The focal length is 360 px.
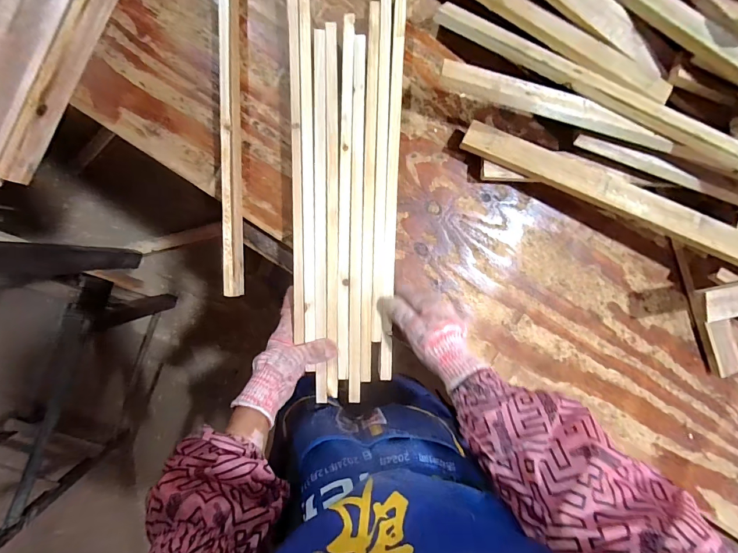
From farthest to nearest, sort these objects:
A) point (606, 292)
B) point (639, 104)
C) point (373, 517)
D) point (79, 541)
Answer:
point (79, 541) > point (606, 292) > point (639, 104) > point (373, 517)

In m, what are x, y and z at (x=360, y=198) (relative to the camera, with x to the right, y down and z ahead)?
(-0.013, -0.105, 0.483)

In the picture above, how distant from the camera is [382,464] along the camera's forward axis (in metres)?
0.40

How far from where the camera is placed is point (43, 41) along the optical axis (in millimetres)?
433

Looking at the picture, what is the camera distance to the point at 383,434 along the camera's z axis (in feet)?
1.43

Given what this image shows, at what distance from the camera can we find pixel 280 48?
1.651 feet

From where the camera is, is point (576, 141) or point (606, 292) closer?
point (576, 141)

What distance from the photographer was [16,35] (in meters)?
0.43

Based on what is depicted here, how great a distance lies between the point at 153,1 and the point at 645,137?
0.67 metres

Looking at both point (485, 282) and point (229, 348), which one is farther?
point (229, 348)

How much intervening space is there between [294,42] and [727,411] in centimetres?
82.7

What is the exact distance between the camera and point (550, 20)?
46.7 cm

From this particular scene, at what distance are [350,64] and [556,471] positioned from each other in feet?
1.68

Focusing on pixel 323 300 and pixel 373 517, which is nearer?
pixel 373 517

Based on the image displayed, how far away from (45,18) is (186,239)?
74.3cm

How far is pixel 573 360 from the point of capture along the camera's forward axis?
21.48 inches

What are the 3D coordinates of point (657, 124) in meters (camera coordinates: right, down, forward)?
(0.351, -0.185, 0.450)

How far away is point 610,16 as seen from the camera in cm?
46.2

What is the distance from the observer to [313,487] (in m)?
0.40

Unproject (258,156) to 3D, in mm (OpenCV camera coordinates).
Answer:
(-159, -171, 509)

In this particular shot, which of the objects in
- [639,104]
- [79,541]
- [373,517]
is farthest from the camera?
[79,541]

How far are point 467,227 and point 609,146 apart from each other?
19.9cm

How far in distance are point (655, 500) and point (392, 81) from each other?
0.52 m
